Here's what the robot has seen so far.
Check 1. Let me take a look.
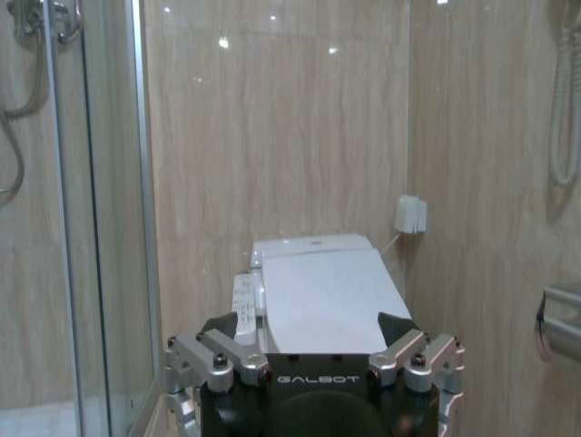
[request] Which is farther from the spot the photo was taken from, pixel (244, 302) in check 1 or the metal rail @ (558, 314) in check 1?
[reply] pixel (244, 302) in check 1
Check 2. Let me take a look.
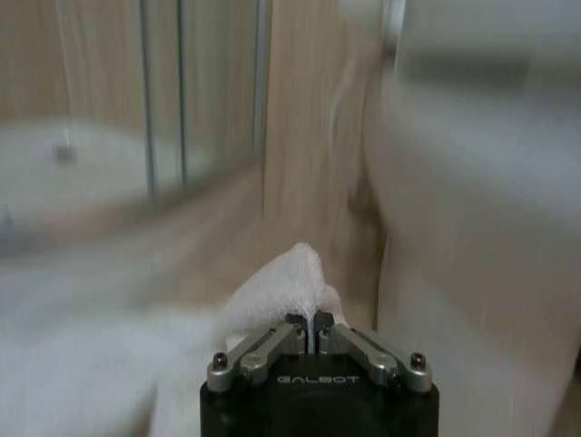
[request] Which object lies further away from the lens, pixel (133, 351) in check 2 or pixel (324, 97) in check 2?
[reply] pixel (324, 97) in check 2
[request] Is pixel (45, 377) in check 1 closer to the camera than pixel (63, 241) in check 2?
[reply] No.
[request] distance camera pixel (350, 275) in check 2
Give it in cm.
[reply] 79.2
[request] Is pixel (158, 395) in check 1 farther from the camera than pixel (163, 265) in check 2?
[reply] Yes.
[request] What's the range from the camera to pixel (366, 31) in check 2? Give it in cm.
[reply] 77.8
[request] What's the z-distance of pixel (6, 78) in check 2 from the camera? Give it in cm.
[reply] 98.9
